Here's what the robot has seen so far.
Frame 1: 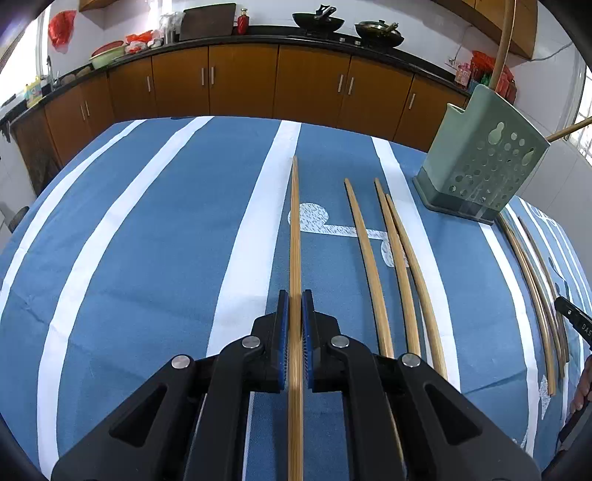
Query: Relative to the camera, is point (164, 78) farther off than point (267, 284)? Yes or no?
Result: yes
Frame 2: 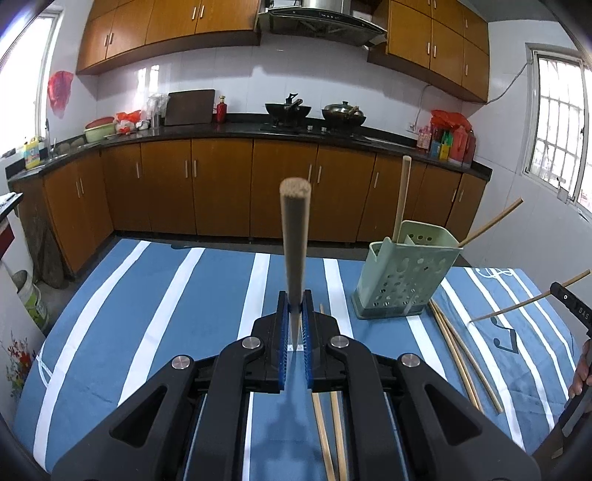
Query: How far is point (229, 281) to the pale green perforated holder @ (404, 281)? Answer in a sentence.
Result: Between point (229, 281) and the pale green perforated holder @ (404, 281), the distance is 0.268 m.
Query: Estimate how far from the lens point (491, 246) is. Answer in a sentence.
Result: In camera coordinates, point (491, 246) has a depth of 1.390 m.
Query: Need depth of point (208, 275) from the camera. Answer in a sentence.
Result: The range from the camera to point (208, 275) is 0.362 m.
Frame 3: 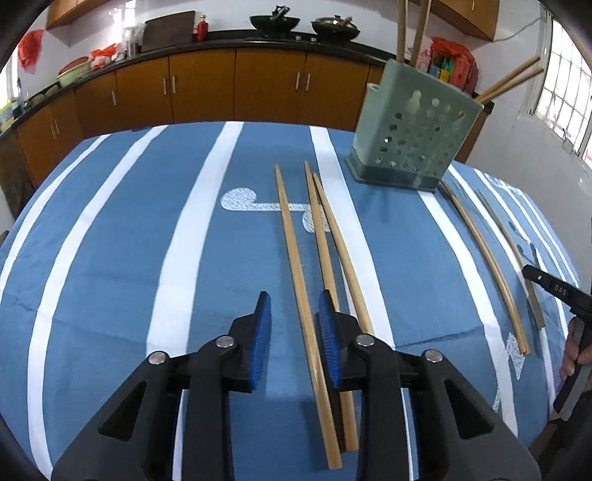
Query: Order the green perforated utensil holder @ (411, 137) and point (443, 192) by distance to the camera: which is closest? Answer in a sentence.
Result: Of the green perforated utensil holder @ (411, 137) and point (443, 192), nearest the camera position is the green perforated utensil holder @ (411, 137).
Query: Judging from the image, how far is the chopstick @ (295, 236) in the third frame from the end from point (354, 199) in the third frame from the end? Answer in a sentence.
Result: As the crow flies, the chopstick @ (295, 236) in the third frame from the end to point (354, 199) in the third frame from the end is 0.070 m.
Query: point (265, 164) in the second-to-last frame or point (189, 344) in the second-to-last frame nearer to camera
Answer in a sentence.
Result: Between point (265, 164) in the second-to-last frame and point (189, 344) in the second-to-last frame, the one more in the foreground is point (189, 344) in the second-to-last frame.
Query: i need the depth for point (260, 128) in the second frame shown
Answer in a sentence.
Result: The depth of point (260, 128) in the second frame shown is 1.356 m.
